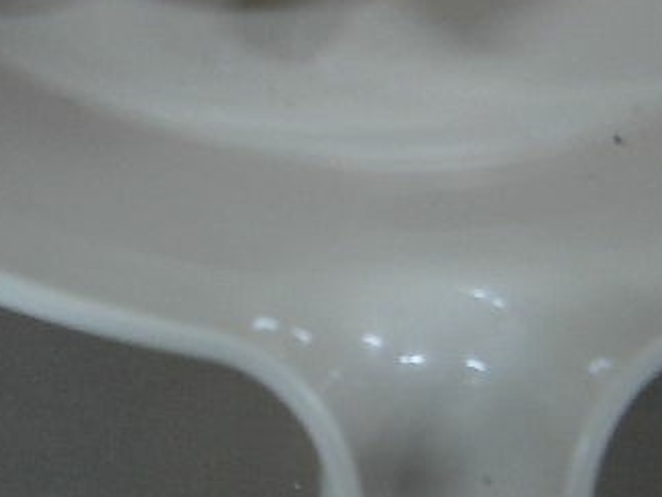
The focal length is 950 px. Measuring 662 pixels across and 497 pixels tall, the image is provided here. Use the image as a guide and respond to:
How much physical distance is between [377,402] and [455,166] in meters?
0.047

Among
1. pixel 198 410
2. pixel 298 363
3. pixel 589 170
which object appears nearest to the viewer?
pixel 298 363

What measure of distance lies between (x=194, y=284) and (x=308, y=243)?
0.022 meters

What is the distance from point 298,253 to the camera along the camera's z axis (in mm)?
136

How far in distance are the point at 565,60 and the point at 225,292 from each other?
77 mm

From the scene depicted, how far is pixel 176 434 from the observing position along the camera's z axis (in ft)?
0.576

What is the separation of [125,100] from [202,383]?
2.09 inches

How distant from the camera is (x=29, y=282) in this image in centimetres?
10.6

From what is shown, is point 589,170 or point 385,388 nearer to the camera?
point 385,388

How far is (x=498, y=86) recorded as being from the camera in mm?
161

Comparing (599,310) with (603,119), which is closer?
(599,310)

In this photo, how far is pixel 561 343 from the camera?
4.93 inches

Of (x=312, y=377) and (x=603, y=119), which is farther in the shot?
(x=603, y=119)

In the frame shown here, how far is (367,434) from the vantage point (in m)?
0.128

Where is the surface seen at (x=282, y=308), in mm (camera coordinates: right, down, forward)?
(-6, 8, 126)

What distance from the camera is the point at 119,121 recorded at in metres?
0.153

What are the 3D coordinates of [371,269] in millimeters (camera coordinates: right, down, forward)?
(6, 3, 135)

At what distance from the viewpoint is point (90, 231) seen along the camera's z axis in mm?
124

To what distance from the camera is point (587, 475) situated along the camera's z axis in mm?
124

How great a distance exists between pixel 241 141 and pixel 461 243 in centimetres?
4.1

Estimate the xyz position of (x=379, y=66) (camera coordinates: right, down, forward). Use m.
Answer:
(0.008, -0.031, 0.160)

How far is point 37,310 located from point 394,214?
0.197ft

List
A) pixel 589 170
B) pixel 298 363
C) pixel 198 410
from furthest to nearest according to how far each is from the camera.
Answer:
pixel 198 410 > pixel 589 170 > pixel 298 363
